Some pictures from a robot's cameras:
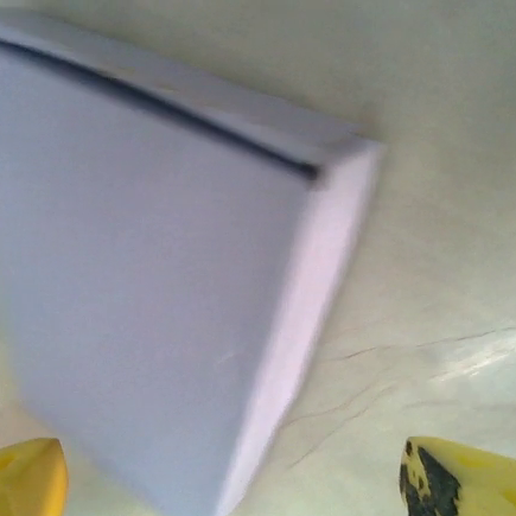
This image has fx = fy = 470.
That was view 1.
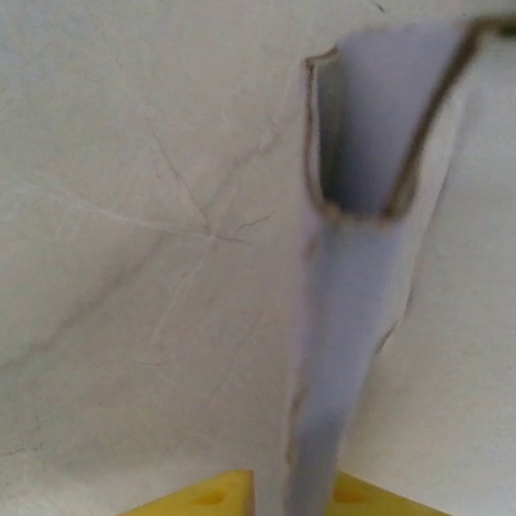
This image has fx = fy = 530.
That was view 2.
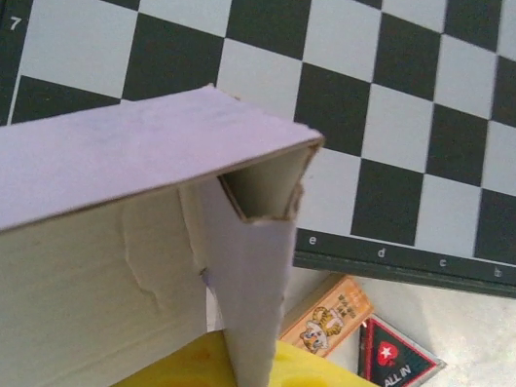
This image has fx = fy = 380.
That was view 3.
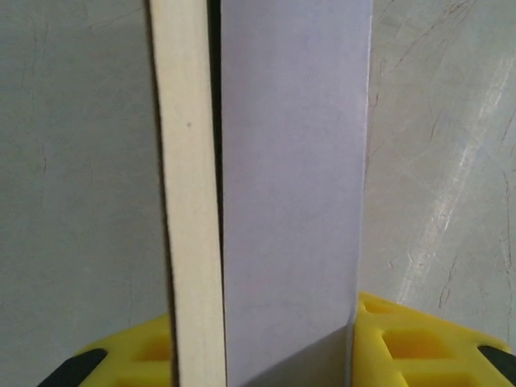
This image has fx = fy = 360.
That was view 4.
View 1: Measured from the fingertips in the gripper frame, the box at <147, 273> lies 26 millimetres left, 12 millimetres up and 65 millimetres forward.
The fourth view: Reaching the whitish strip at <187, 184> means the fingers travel 14 millimetres left, 50 millimetres up and 25 millimetres back.
